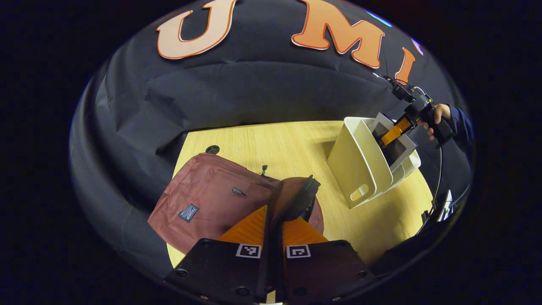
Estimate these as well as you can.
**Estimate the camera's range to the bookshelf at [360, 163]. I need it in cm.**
Roughly 30.0 cm from the viewpoint.

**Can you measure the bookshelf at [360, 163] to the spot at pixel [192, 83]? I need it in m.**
They're about 0.587 m apart.

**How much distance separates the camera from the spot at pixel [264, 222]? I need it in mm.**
Around 102 mm.

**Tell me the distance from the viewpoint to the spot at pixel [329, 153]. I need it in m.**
Somewhere near 0.515 m.

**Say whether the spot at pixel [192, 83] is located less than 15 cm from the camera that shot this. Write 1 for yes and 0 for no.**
0

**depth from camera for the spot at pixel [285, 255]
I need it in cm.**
Maybe 5.8 cm.

